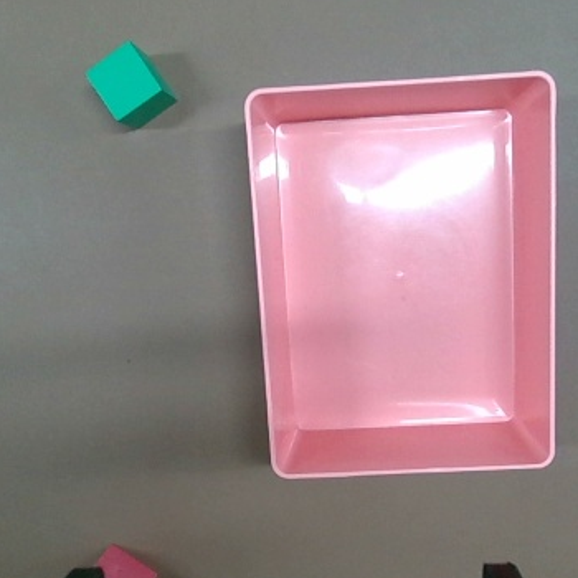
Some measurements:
1. Hey, quick question: would the green cube at (126, 78) be narrow enough for the gripper if the fingers open to 0.07 metres? (Y/N)
Y
2. Starting from the green cube at (126, 78), which way in the image do you go to reach the pink tray at (405, 194): up or down?
down
3. Which way across the photo must the green cube at (126, 78) be dragged so that it reaches the pink tray at (405, 194)? Answer right or left.
right
